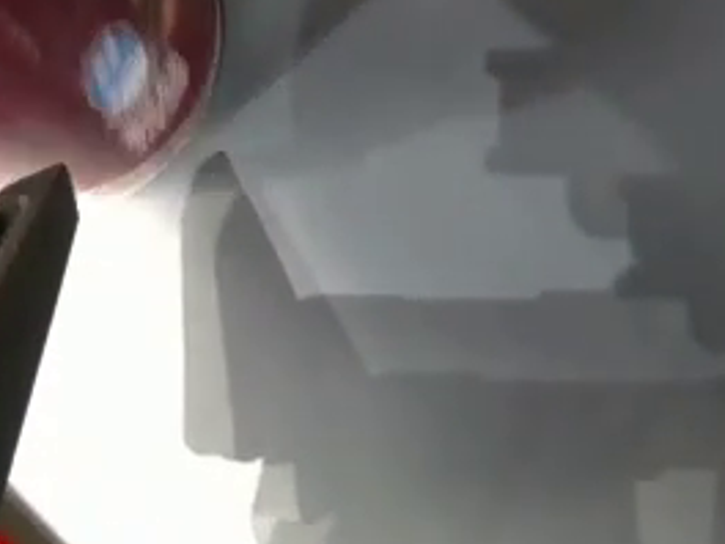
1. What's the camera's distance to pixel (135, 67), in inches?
4.9 in
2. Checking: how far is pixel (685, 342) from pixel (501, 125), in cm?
5.6 cm
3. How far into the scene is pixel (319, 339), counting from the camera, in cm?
17.5 cm
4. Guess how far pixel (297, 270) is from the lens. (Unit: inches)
6.9 in
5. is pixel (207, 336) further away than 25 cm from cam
no
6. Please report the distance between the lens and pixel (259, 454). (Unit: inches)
6.8 in
